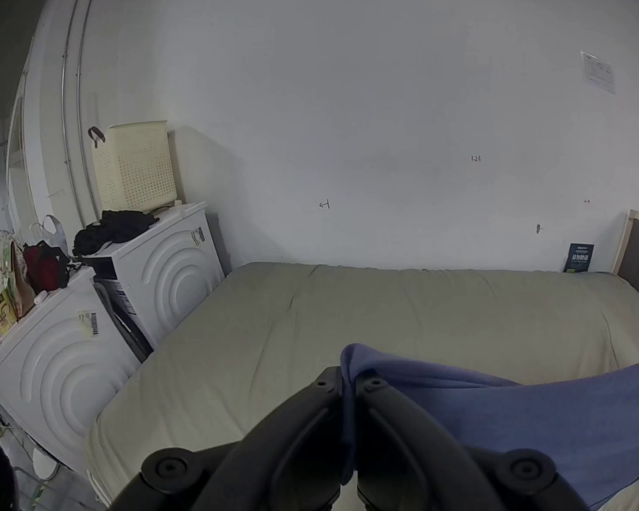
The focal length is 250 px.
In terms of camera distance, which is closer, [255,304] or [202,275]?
[255,304]

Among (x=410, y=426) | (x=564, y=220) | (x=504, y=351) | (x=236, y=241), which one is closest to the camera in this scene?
(x=410, y=426)

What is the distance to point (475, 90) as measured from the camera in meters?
0.676

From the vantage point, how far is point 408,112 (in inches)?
31.84

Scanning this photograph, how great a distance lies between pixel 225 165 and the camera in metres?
1.158

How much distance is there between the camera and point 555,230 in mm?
764

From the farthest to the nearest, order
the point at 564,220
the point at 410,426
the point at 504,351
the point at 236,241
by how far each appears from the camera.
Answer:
the point at 236,241
the point at 564,220
the point at 504,351
the point at 410,426

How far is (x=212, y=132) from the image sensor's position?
1100 mm

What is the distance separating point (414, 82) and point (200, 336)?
1.207m

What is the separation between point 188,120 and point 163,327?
3.431 ft

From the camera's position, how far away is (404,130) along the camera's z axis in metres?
0.846

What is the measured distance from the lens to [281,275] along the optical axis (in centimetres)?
107.8

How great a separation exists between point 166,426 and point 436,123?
4.301ft

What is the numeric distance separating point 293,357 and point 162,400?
0.413 meters

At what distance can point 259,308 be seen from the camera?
2.882 feet

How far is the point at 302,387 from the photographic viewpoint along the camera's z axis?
55.5cm

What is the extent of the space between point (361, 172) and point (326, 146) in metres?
0.186

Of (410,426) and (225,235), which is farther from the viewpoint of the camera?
(225,235)

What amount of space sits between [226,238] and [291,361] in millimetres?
937

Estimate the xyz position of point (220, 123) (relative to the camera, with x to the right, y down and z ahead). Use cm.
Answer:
(-50.5, -65.1, 106.6)

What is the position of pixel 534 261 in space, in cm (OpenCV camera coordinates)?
(100.0, 2.2, 85.7)

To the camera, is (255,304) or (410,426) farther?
(255,304)

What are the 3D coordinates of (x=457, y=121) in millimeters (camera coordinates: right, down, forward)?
(514, -523, 757)
